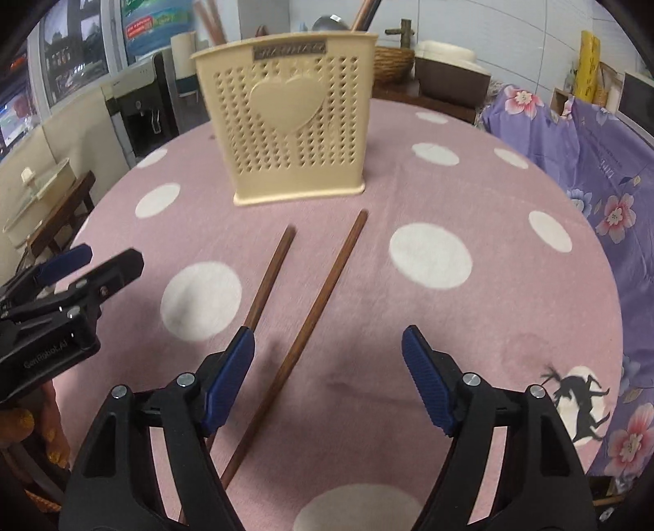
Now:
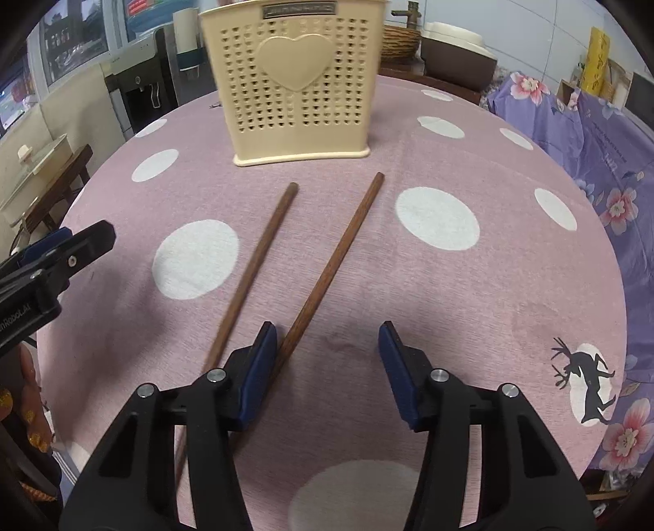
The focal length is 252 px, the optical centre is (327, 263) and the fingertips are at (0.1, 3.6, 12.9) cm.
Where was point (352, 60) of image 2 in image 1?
[344, 100]
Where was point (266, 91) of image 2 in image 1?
[262, 134]
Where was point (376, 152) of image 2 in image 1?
[371, 188]
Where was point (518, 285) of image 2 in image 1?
[508, 317]
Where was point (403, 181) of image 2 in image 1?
[397, 219]
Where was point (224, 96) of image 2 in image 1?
[221, 138]
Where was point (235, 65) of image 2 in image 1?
[230, 108]
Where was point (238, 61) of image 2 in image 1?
[233, 103]
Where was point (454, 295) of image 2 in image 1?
[444, 332]
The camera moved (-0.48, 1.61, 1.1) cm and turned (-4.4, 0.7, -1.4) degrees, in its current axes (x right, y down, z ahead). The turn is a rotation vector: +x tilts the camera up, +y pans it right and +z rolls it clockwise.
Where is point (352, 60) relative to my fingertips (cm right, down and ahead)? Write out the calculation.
In image 1: (344, 100)
Lens distortion: too large to triangulate
Depth ≈ 14.6 cm
Right of the camera ≈ 1.9 cm
Down from the camera ≈ -15.6 cm
From the fingertips = (right, down, depth) − fingertips = (1.9, -15.6, 14.6) − (0.1, 3.6, 12.9) = (1.8, -19.2, 1.7) cm
Between the fingers? no
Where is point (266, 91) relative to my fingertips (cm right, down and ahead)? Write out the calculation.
In image 1: (262, 134)
Lens distortion: too large to triangulate
Depth ≈ 16.3 cm
Right of the camera ≈ -4.9 cm
Down from the camera ≈ -13.8 cm
From the fingertips = (right, down, depth) − fingertips = (-4.9, -13.8, 16.3) − (0.1, 3.6, 12.9) = (-5.0, -17.4, 3.4) cm
Between the fingers? no
